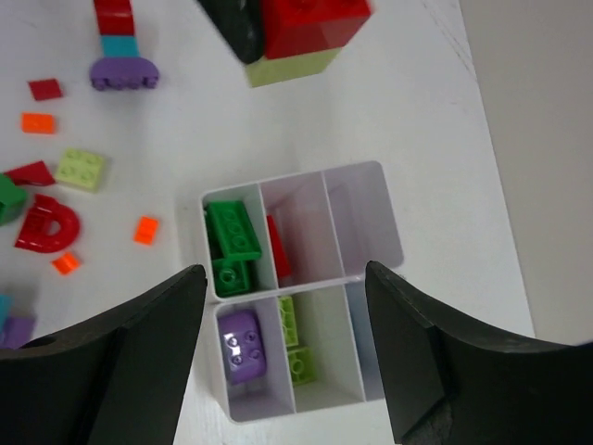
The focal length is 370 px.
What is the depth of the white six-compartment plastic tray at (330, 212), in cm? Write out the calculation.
Real span ≈ 19.3 cm
Opposite edges: (282, 177), (322, 408)
Span in pixels = √((322 - 282)² + (408 - 177)²) = 234 px
Depth = focal length × real span / span in pixels = 370 × 19.3 / 234 = 30.5 cm
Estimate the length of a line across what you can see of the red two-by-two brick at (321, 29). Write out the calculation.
Real span ≈ 3.0 cm
Opposite edges: (265, 29), (358, 29)
Span in pixels = 358 - 265 = 93 px
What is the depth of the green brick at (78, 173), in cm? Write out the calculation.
Real span ≈ 3.5 cm
Opposite edges: (75, 187), (85, 151)
Span in pixels = √((85 - 75)² + (187 - 151)²) = 37 px
Depth = focal length × real span / span in pixels = 370 × 3.5 / 37 = 35.0 cm
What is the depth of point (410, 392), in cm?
9.3
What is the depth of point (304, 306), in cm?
36.4
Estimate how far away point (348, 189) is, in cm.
35.7
